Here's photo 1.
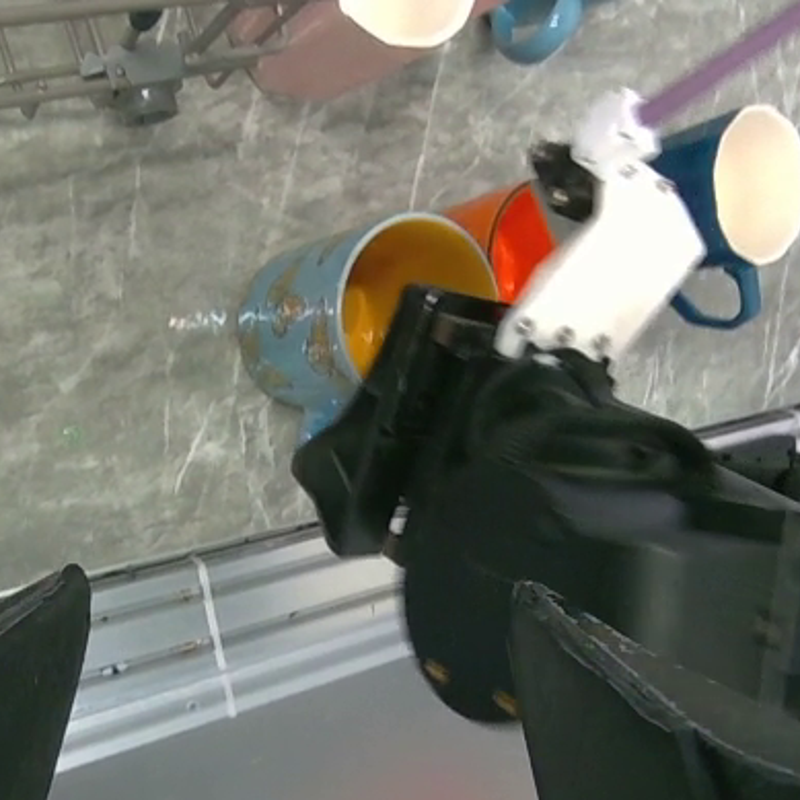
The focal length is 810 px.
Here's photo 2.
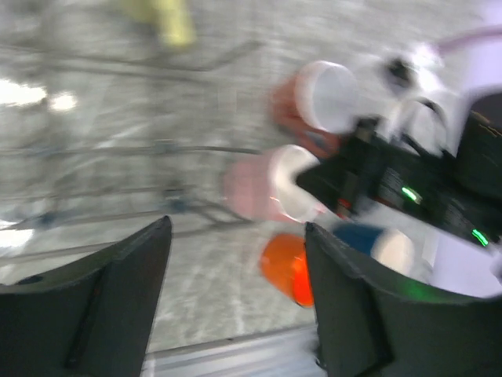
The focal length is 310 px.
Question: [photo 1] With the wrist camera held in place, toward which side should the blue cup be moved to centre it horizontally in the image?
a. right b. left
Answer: b. left

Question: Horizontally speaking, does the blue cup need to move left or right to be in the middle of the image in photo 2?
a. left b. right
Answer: a. left

